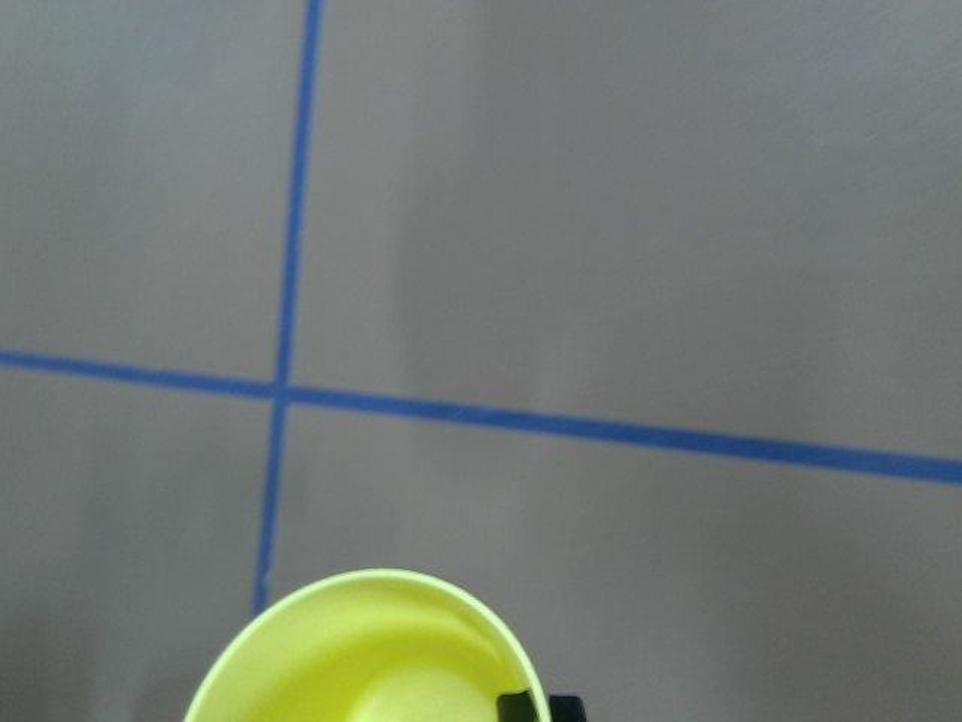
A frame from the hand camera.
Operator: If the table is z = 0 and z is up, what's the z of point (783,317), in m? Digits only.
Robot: 0.000
